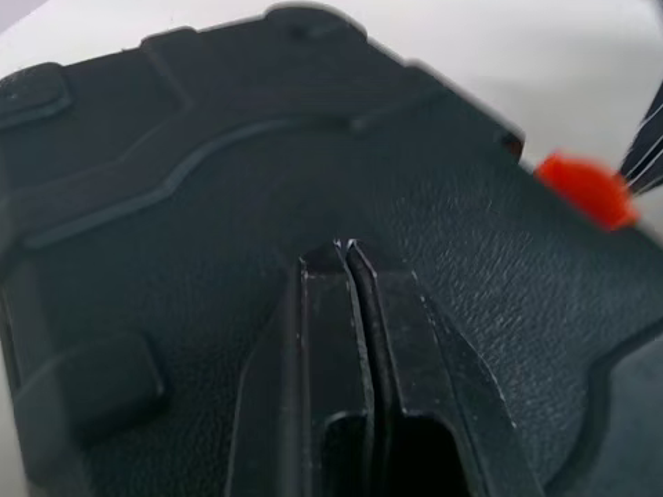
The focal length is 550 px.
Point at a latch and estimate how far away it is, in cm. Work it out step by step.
Position in the image: (586, 187)
Endpoints: (549, 154), (636, 221)
Size in pixels = sqrt((636 - 549)^2 + (221 - 154)^2) = 110 px
Physical size: about 2.9 cm
Depth = focal length * physical size / size in pixels = 550 * 2.9 / 110 = 14.5 cm
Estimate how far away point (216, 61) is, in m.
0.176
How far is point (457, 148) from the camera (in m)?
0.144
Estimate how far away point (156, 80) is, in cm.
17.0
